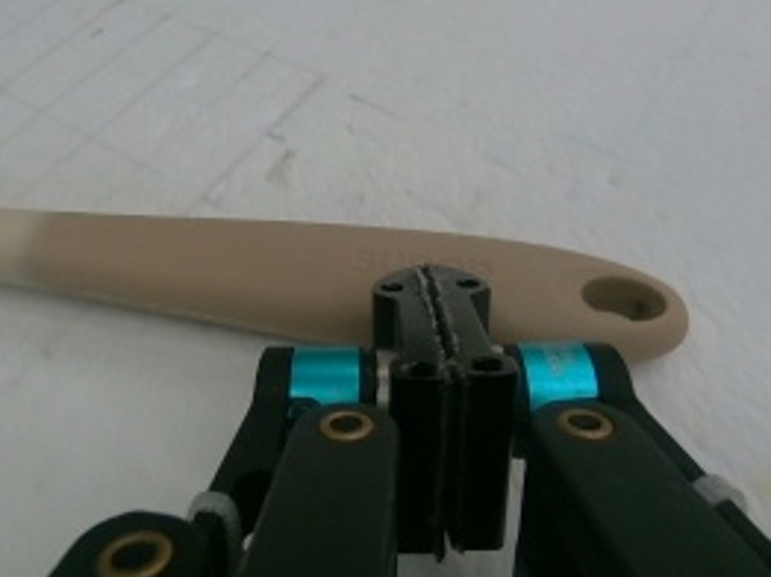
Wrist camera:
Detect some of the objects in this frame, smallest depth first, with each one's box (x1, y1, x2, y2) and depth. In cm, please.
round metal object: [318, 412, 377, 442], 7.9 cm
round metal object: [556, 409, 615, 442], 7.9 cm

